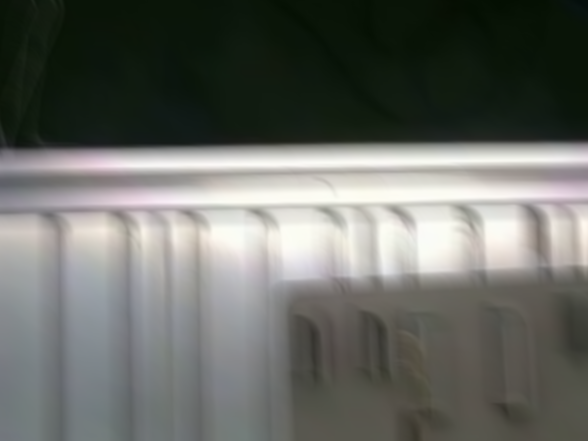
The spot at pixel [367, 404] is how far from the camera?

Roughly 393mm from the viewpoint.

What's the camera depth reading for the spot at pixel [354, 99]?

Depth: 1268mm.

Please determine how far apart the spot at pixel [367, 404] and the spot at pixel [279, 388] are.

They're about 52mm apart.

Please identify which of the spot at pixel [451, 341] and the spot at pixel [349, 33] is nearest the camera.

The spot at pixel [451, 341], I think.

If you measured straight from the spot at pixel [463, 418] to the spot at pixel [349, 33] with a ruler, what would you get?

They're about 998mm apart.

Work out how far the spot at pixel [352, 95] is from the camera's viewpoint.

It's 1269mm away.

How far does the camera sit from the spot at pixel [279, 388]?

I'd estimate 405mm.

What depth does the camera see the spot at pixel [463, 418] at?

Its depth is about 387mm.

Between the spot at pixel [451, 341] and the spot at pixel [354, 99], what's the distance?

It's about 919mm.

